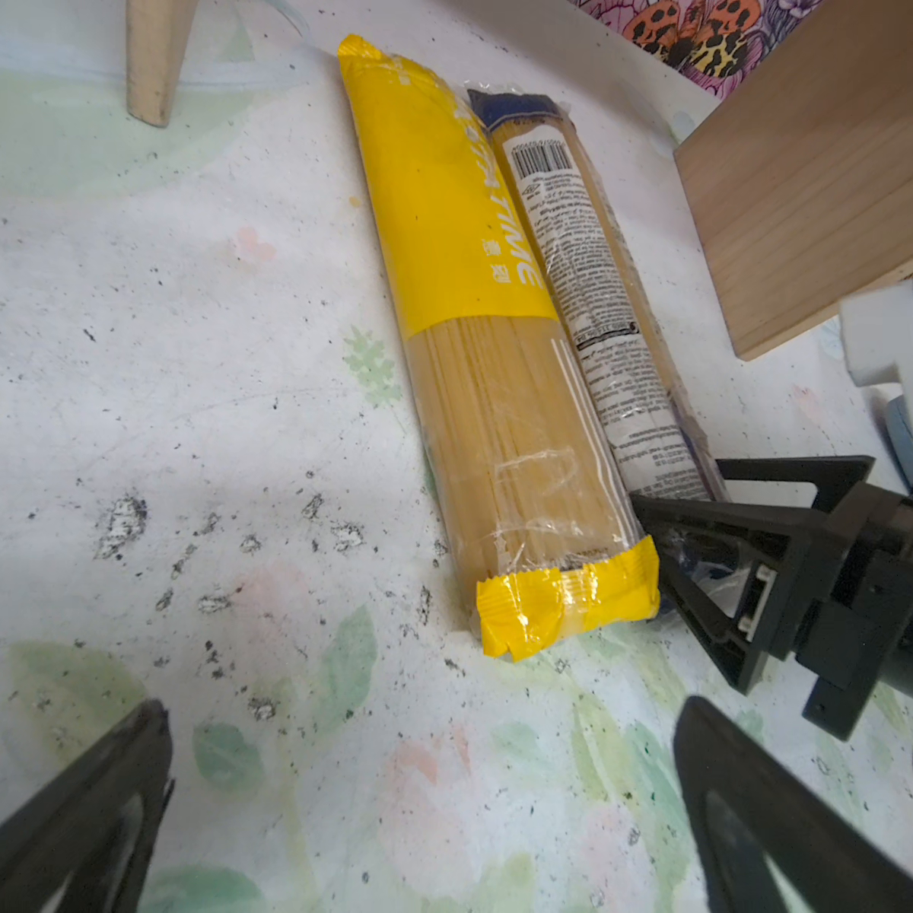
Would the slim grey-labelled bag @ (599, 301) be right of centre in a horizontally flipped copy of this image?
No.

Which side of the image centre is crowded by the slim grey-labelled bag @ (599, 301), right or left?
Right.

